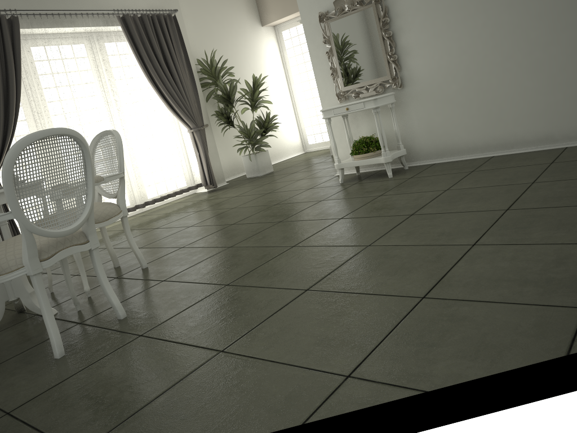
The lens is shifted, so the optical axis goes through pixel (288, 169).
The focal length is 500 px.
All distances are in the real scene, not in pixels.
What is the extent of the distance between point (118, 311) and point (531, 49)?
12.7 feet

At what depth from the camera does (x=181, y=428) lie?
1542 millimetres

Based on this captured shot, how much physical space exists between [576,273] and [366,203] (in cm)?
216

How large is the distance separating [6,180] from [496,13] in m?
4.06

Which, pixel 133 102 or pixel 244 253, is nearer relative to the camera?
pixel 244 253

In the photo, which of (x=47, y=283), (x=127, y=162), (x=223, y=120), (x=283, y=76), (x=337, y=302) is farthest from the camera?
(x=283, y=76)

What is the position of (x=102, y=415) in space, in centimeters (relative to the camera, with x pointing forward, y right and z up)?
(173, -65, -86)

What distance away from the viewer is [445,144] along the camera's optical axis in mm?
4993

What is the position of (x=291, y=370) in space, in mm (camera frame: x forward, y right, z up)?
(1728, 11, -697)

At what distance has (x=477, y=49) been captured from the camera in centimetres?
458

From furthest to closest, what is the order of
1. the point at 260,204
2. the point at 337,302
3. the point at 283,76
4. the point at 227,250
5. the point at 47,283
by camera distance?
the point at 283,76 > the point at 260,204 > the point at 47,283 > the point at 227,250 > the point at 337,302

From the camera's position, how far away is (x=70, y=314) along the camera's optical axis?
2990 mm

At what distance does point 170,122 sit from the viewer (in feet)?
22.9

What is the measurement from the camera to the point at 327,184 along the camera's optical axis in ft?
17.7

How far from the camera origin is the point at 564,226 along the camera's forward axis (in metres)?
2.44

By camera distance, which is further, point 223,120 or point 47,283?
point 223,120

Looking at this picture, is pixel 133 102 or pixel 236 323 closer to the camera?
pixel 236 323

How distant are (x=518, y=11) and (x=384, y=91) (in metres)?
1.48

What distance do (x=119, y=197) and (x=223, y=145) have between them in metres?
4.64

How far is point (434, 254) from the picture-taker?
8.21ft

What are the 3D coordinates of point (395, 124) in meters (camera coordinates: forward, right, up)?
(5.08, 1.10, 0.45)

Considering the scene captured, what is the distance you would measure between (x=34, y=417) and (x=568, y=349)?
185cm

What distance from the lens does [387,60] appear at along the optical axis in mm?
5161
